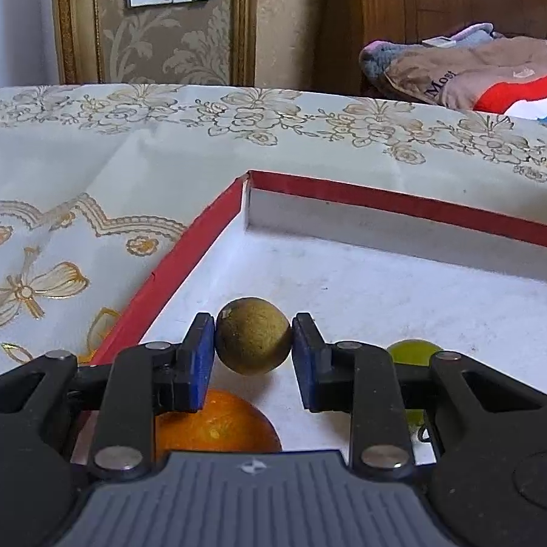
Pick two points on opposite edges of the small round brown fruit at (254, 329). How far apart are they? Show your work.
Actual span ~ 2.6 cm
Endpoints: (254, 297), (254, 375)
Span in pixels = 375 - 297 = 78 px
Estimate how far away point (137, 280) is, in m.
0.224
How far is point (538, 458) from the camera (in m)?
0.052
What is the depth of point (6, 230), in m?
0.253
